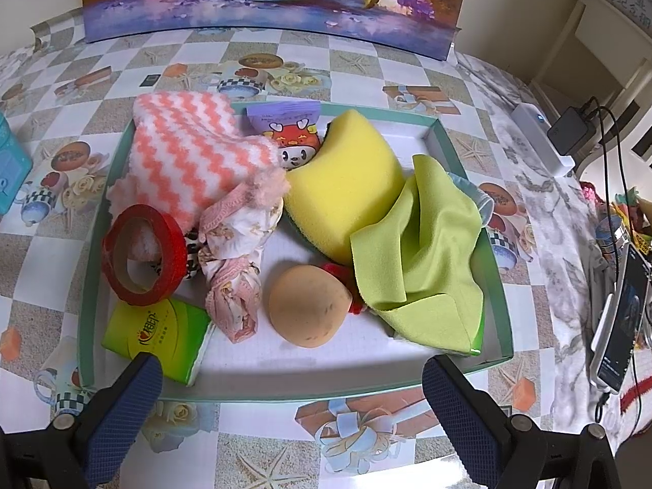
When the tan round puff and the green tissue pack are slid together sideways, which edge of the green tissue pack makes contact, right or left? Right.
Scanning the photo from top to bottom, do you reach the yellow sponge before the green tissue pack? Yes.
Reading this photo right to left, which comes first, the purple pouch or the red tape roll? The purple pouch.
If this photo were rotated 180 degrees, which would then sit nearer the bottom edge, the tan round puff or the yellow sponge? The yellow sponge.
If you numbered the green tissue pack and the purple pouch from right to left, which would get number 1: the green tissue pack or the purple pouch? The purple pouch.
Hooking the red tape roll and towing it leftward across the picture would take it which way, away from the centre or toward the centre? Away from the centre.
